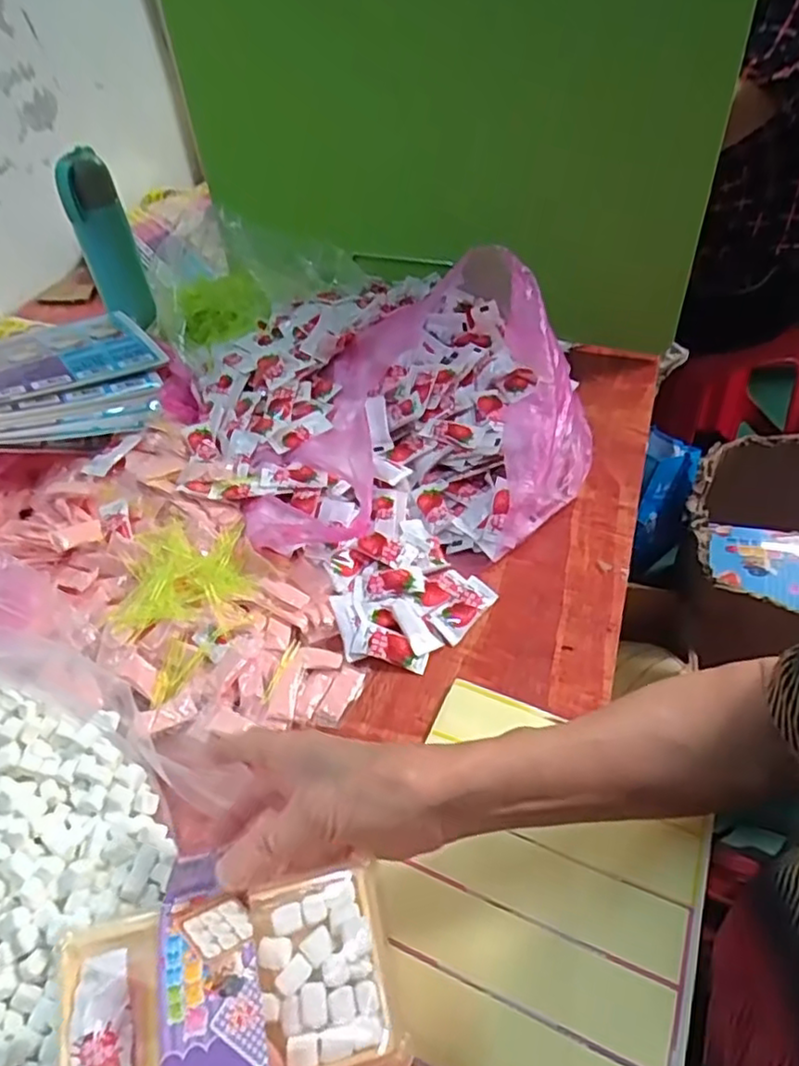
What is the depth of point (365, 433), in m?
0.533
